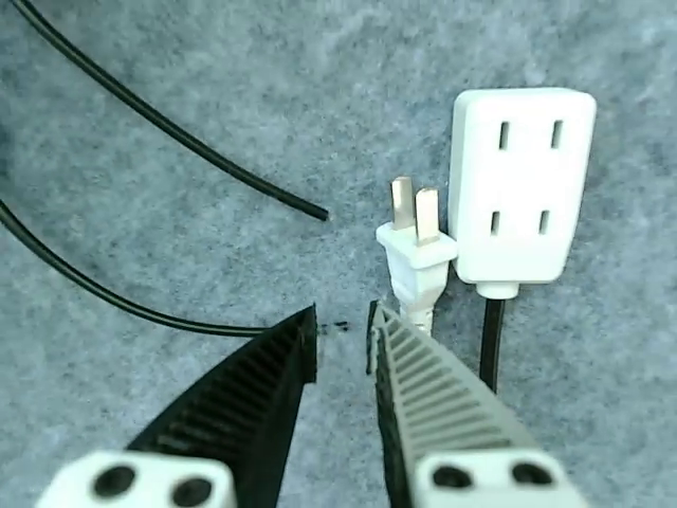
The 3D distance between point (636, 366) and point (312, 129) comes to 13.0 cm.
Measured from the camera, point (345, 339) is 15.8 cm away.
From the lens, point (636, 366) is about 15.8 cm away.
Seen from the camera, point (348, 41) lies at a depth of 12.4 cm.
